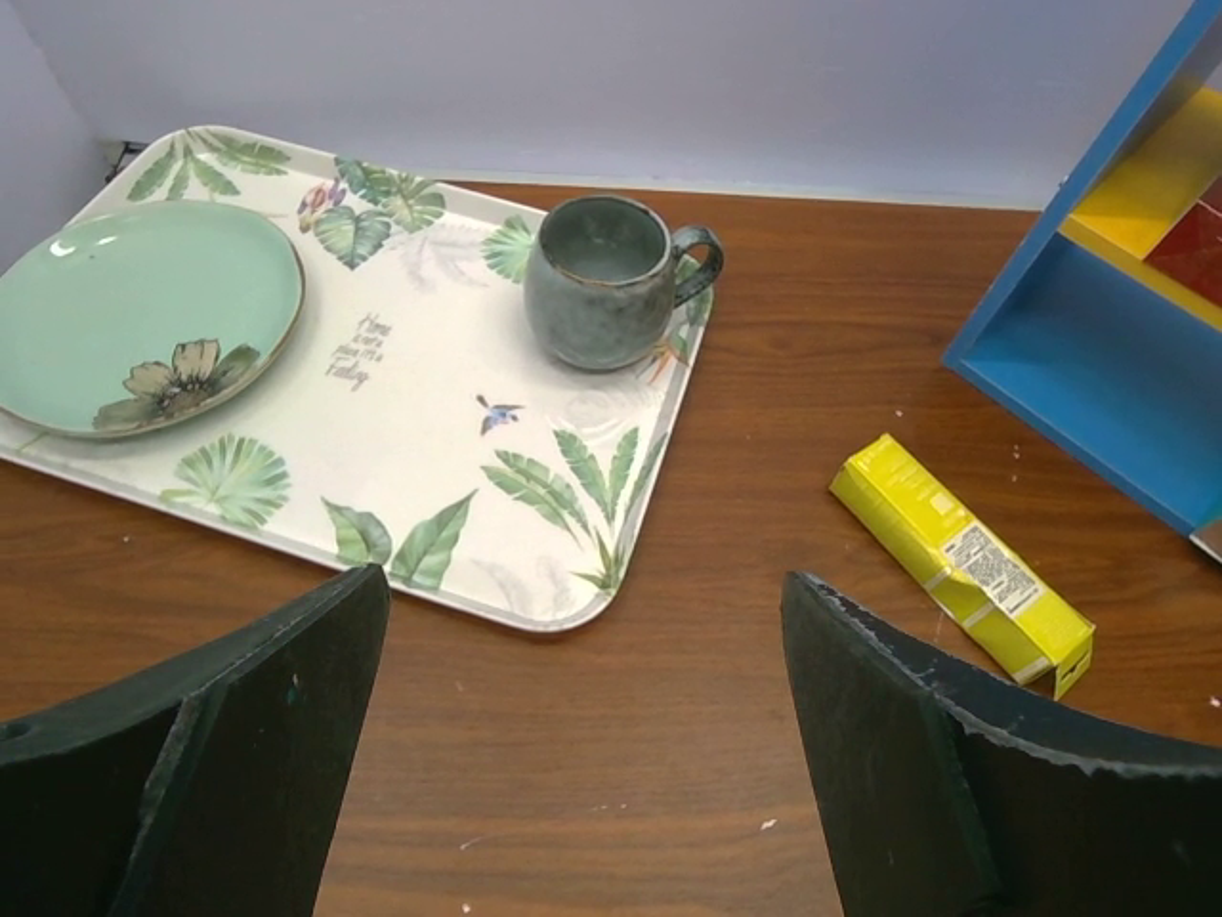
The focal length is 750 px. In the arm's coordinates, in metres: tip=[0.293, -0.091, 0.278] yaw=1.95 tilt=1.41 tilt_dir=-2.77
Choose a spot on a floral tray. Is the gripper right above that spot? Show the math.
Floral tray: pixel (413, 440)
Spot straight below the gripper: (565, 798)
Offset right in the image ≈ -0.102 m
Offset up in the image ≈ 0.202 m
Image right, in the arm's axes = (cos(yaw), sin(yaw)) = (cos(1.95), sin(1.95)) = (-0.370, 0.929)
Image up, in the arm's axes = (-sin(yaw), cos(yaw)) = (-0.929, -0.370)
Move = offset right × image right + offset up × image up = -0.102 × (-0.370, 0.929) + 0.202 × (-0.929, -0.370) = (-0.150, -0.169) m
Goal = tip + move = (0.293, -0.091) + (-0.150, -0.169) = (0.143, -0.260) m
Length of the move = √((-0.150)² + (-0.169)²) = 0.226 m
Lined up (within 0.02 m)? 0.226 ≥ 0.02, so no
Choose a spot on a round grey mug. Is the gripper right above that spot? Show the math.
Round grey mug: pixel (604, 287)
Spot straight below the gripper: (565, 798)
Offset right in the image ≈ 0.010 m
Offset up in the image ≈ 0.255 m
Image right, in the arm's axes = (cos(yaw), sin(yaw)) = (cos(1.95), sin(1.95)) = (-0.370, 0.929)
Image up, in the arm's axes = (-sin(yaw), cos(yaw)) = (-0.929, -0.370)
Move = offset right × image right + offset up × image up = 0.010 × (-0.370, 0.929) + 0.255 × (-0.929, -0.370) = (-0.241, -0.085) m
Goal = tip + move = (0.293, -0.091) + (-0.241, -0.085) = (0.052, -0.176) m
Length of the move = √((-0.241)² + (-0.085)²) = 0.256 m
Lined up (within 0.02 m)? 0.256 ≥ 0.02, so no
